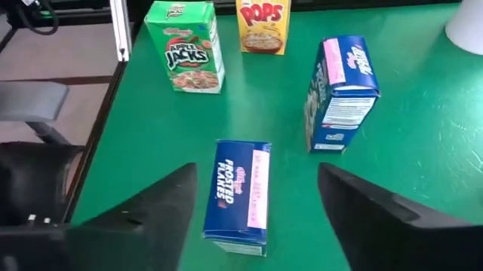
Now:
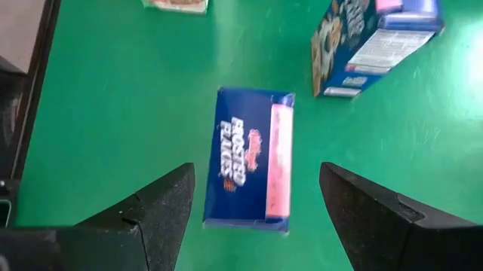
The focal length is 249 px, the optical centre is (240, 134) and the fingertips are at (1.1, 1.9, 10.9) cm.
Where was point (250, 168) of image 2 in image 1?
[237, 193]
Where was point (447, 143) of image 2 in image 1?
[436, 191]
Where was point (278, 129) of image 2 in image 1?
[257, 166]
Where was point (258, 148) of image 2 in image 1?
[243, 179]
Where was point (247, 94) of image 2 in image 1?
[237, 143]
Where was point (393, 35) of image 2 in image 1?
[345, 101]
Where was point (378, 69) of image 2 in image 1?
[348, 127]
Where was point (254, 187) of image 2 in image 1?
[239, 206]
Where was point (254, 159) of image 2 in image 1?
[240, 186]
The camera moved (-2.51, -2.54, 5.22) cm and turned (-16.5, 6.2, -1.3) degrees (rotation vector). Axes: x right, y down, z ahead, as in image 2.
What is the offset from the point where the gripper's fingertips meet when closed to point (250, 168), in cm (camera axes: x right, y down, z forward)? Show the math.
Same point in image 1: (237, 193)
Lens distortion: small
Without the rotation = (237, 193) rotated by (16.5, -6.2, 1.3) degrees = (210, 120)
Disparity in y = 120 - 168 = -48 px
Pixels from centre = 120 - 134 = -14 px
Depth = (focal length * move down - pixels from centre * move ahead) / disparity = (249 * (-2.54) - (-14) * 5.22) / (-48) = (-632.46 - (-73.08)) / (-48) = -559.38 / (-48) = 11.7 cm
Right of the camera = (x - centre x) * depth / focal length = (250 - 240) * 11.7 / 249 = 0.5 cm
Down from the camera = (y - centre y) * depth / focal length = (168 - 134) * 11.7 / 249 = 1.6 cm
Offset = (right, down, depth) - fingertips = (0.5, 1.6, 11.7) - (1.1, 1.9, 10.9) = (-0.6, -0.3, 0.8) cm
Would closing now pinch that exact spot? maybe
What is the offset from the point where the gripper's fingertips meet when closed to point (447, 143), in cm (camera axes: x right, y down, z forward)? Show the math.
Same point in image 1: (436, 191)
Lens distortion: small
Without the rotation = (436, 191) rotated by (16.5, -6.2, 1.3) degrees = (391, 121)
Disparity in x = 391 - 447 = -56 px
Pixels from centre = 391 - 240 = 151 px
Depth = (focal length * move right - pixels from centre * move ahead) / disparity = (249 * (-2.51) - 151 * 5.22) / (-56) = (-624.99 - 788.22) / (-56) = -1413.21 / (-56) = 25.2 cm
Right of the camera ~ 21.4 cm
Down from the camera ~ 0.9 cm
Offset = (right, down, depth) - fingertips = (21.4, 0.9, 25.2) - (1.1, 1.9, 10.9) = (20.3, -1.0, 14.3) cm
Would closing now pinch that exact spot? no
